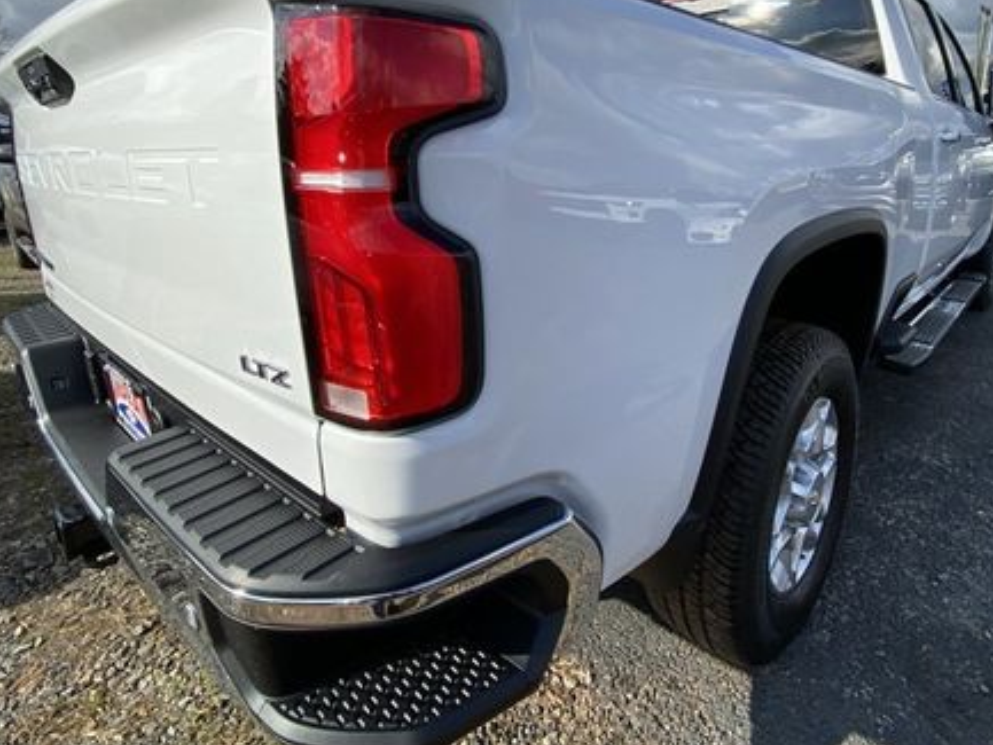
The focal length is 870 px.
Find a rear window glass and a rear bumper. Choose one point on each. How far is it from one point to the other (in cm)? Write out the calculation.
Rear window glass: at (812, 17), depth ≈ 332.7 cm
Rear bumper: at (308, 571), depth ≈ 126.9 cm
Offset across the image ≈ 194.9 cm
Depth offset = 332.7 − 126.9 = 205.8 cm
Straight-line distance = √(offset across the image² + depth offset²) = √(194.9² + 205.8²) = 283.4 cm
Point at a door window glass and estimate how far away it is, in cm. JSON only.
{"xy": [927, 44], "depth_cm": 369.7}
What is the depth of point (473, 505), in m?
1.322
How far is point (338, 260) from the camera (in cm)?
122.3
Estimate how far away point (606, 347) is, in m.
1.450
